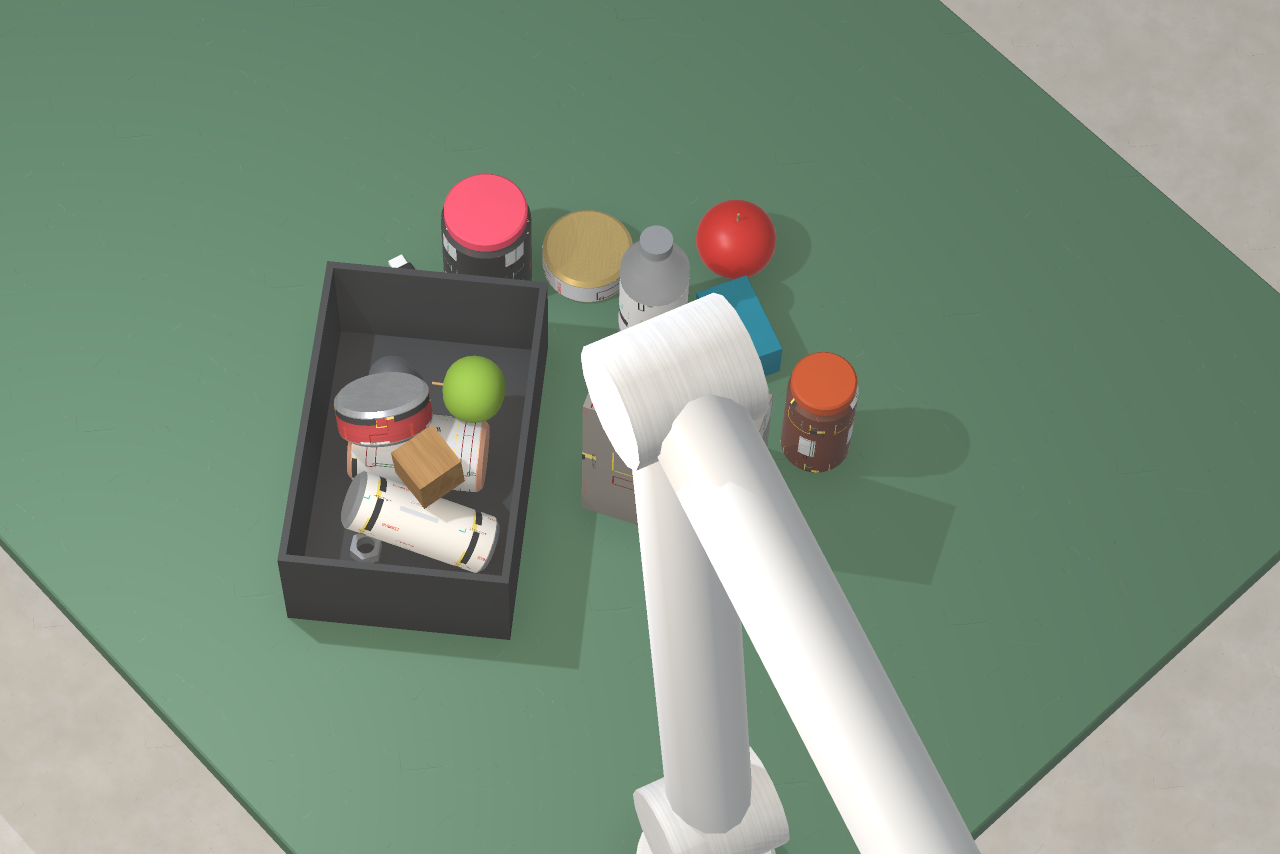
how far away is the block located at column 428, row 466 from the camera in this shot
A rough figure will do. about 2.9 metres
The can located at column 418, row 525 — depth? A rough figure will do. about 2.9 metres
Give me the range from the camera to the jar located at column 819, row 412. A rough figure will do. about 2.9 metres
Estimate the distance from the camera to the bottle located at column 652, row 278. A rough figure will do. about 3.0 metres
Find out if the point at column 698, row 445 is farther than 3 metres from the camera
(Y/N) N
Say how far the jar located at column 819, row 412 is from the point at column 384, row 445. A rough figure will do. about 0.4 metres
